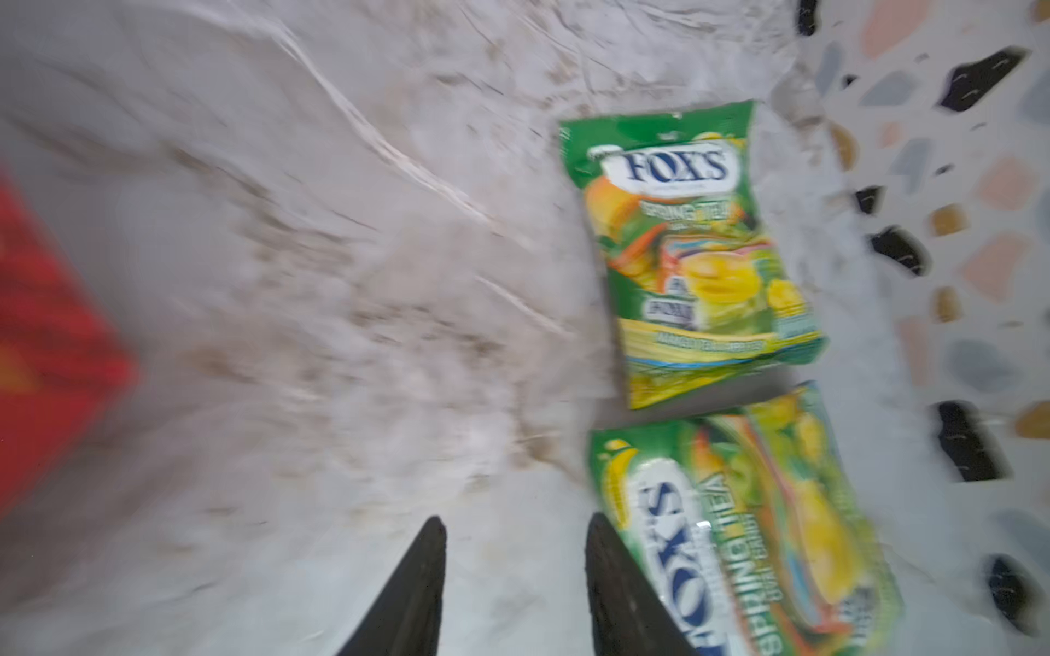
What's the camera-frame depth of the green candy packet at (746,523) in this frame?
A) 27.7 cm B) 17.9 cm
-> B
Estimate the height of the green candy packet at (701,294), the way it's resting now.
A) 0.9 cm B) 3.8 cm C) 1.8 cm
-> B
